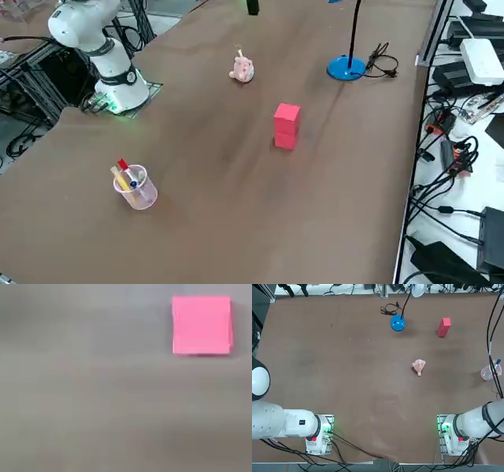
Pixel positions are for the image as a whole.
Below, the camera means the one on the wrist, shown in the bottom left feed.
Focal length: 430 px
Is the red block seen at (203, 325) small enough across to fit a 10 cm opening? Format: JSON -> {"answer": true}
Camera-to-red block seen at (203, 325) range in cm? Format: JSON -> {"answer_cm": 45.2}
